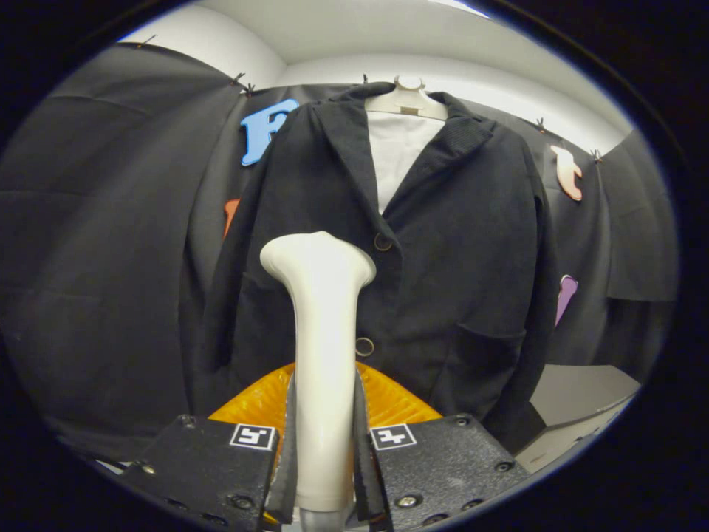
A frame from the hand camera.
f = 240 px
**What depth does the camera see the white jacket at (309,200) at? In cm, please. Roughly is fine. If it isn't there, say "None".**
None

**the depth at point (278,199)? In cm, please. Roughly is fine.**
28

**Estimate the distance between the camera and the dark black button-front jacket at (455,266). In cm, please. Roughly is fine. If it isn't there, say "None".**
24

**Point (410,307) and point (221,290): distance? In cm, please. Roughly is fine.**
25

**slim white plastic garment steamer visible? Write 1 for yes and 0 for no.**
1

